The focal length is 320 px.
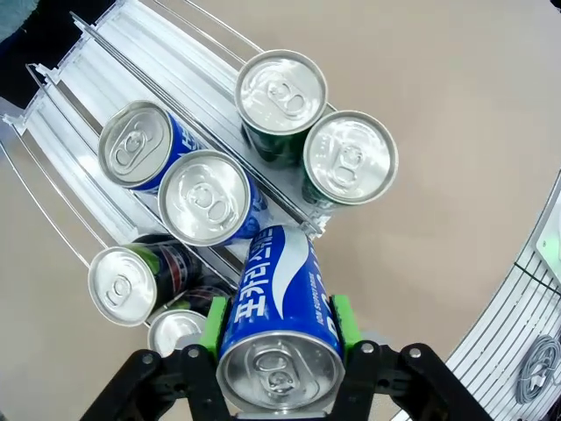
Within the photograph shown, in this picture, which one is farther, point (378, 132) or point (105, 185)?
point (105, 185)

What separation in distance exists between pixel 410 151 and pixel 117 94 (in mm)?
325

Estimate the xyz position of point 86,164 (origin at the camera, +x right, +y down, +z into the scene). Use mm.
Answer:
(-216, -54, 301)

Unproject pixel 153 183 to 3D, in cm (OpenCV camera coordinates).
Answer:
(-7.4, -1.7, 17.3)

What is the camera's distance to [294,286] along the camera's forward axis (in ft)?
0.427

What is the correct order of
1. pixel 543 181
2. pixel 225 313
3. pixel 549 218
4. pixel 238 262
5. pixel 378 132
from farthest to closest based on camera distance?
pixel 549 218, pixel 543 181, pixel 238 262, pixel 378 132, pixel 225 313

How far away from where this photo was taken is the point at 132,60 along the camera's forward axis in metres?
0.303

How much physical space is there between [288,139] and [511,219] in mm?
311

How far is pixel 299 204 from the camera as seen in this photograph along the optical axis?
30.1cm

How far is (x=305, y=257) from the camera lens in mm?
162

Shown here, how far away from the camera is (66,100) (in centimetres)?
30.1

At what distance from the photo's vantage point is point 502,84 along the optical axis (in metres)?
0.314

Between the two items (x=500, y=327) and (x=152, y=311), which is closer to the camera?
(x=152, y=311)

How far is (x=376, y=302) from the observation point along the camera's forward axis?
309 millimetres

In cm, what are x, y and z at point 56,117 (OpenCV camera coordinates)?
(-27.1, -11.6, 30.0)

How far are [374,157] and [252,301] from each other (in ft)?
0.330

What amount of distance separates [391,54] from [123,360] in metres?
0.465

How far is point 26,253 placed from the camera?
305 millimetres

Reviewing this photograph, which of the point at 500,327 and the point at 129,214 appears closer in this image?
the point at 129,214

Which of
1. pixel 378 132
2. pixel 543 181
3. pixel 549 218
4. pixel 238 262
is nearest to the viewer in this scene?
pixel 378 132

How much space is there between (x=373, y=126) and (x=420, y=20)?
267 millimetres

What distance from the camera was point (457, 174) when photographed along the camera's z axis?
12.28 inches

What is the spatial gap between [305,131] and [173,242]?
149 mm
